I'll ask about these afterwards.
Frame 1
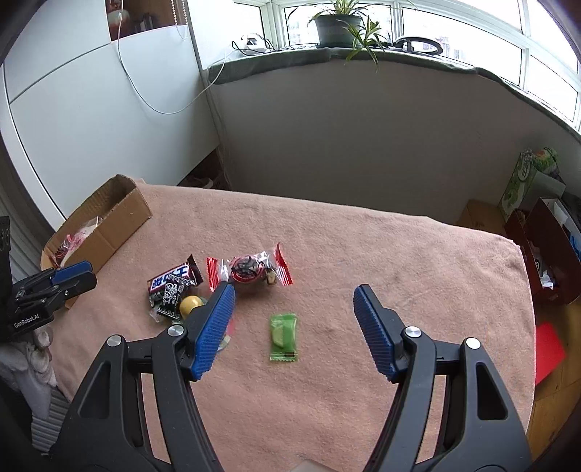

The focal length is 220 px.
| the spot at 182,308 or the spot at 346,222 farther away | spot at 346,222 |
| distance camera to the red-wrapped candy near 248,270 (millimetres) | 214 |
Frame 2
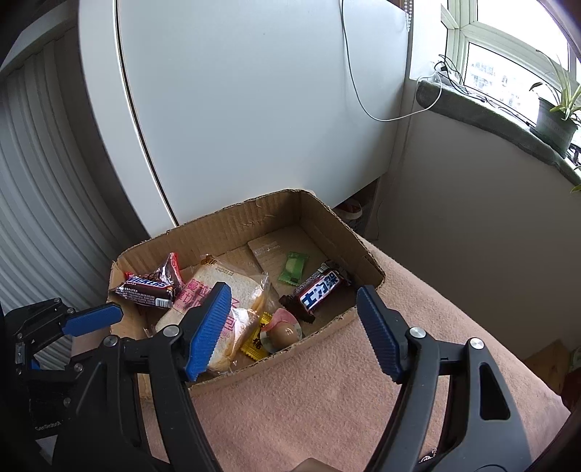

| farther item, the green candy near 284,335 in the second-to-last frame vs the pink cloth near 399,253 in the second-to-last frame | pink cloth |
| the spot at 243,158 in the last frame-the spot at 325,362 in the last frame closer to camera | spot at 325,362 in the last frame |
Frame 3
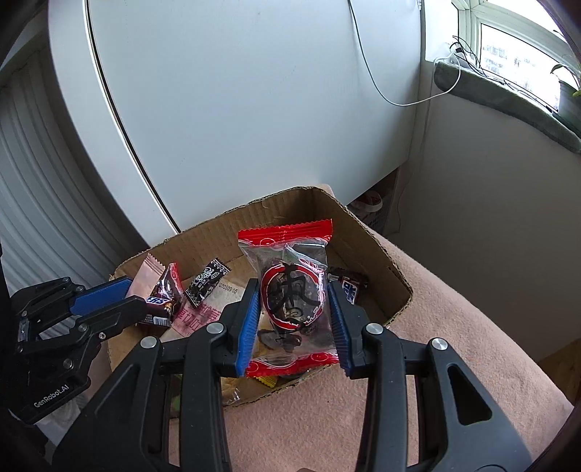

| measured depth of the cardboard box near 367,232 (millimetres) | 187 |
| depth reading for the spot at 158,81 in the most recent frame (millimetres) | 145 |
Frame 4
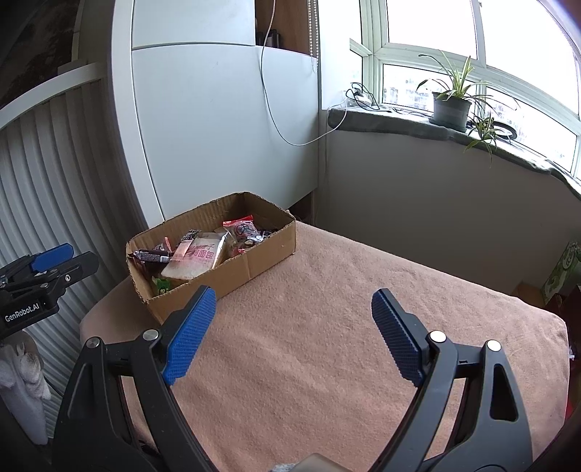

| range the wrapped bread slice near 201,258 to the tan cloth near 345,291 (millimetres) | 213 |
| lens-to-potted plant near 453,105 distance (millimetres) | 490 |
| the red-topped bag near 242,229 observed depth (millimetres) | 345 |
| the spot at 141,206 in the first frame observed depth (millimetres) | 320 |
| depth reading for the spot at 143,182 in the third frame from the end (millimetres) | 205 |
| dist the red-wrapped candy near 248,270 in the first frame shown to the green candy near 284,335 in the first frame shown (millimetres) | 72 |
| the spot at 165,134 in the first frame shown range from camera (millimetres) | 561 |
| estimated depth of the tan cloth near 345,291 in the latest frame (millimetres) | 305 |
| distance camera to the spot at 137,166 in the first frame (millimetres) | 495 |
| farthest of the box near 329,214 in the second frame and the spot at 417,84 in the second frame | spot at 417,84 in the second frame |
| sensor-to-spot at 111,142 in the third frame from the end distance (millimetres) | 153 |
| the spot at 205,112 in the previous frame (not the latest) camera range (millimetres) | 197 |
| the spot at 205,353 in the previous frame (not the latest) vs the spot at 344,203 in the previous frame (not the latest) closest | spot at 205,353 in the previous frame (not the latest) |
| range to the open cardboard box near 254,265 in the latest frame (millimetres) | 317 |
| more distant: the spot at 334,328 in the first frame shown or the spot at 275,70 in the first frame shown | spot at 275,70 in the first frame shown |
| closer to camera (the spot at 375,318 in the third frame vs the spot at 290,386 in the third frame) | spot at 290,386 in the third frame |
